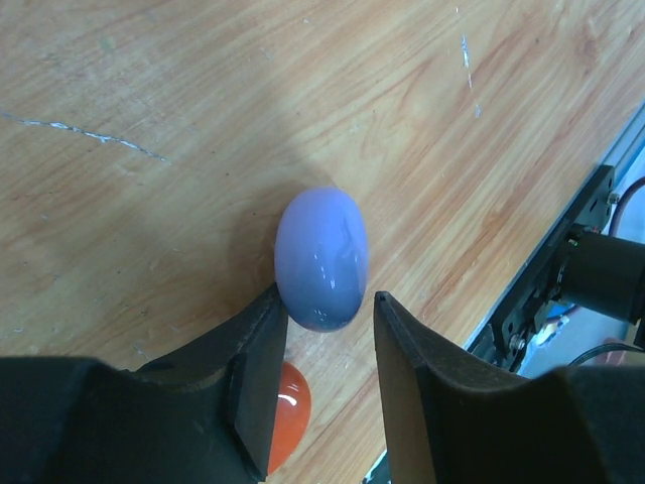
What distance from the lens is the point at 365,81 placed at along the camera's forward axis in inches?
5.85

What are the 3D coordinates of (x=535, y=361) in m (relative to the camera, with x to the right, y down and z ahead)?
(0.207, 0.116, 0.391)

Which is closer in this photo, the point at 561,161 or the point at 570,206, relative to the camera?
the point at 561,161

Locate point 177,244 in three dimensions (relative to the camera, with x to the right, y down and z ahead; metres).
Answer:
(-0.046, 0.000, 0.120)

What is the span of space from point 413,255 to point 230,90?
12.5 cm

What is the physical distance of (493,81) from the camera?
20.4cm

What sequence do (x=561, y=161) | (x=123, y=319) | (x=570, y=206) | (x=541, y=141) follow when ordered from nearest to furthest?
(x=123, y=319) < (x=541, y=141) < (x=561, y=161) < (x=570, y=206)

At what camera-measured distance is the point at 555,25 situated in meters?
0.23

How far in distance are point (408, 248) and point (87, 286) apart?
5.55 inches

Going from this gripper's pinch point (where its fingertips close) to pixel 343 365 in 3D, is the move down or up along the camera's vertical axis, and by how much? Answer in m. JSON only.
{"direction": "down", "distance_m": 0.040}

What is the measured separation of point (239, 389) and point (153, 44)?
0.286ft

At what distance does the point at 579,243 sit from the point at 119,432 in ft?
1.16

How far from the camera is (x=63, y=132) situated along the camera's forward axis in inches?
3.66

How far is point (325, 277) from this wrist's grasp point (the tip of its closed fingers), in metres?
0.04

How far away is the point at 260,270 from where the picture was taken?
14.3 cm

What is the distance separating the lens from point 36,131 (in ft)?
0.29

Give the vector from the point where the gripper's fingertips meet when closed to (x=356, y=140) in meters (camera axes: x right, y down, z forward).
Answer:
(0.012, -0.060, 0.005)

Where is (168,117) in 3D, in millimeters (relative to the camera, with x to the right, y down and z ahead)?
(-44, -35, 107)

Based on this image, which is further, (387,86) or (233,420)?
(387,86)

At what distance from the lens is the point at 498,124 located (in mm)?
220

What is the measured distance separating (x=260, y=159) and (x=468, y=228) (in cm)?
14.7

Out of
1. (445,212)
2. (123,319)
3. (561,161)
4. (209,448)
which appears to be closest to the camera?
(209,448)

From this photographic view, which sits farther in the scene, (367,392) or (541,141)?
(541,141)

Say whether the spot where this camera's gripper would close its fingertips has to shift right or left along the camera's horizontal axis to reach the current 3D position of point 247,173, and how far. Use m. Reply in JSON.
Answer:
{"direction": "left", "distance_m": 0.026}

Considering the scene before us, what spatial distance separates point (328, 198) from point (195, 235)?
43mm

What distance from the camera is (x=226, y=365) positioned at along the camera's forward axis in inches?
2.92

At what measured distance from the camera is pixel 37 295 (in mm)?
99
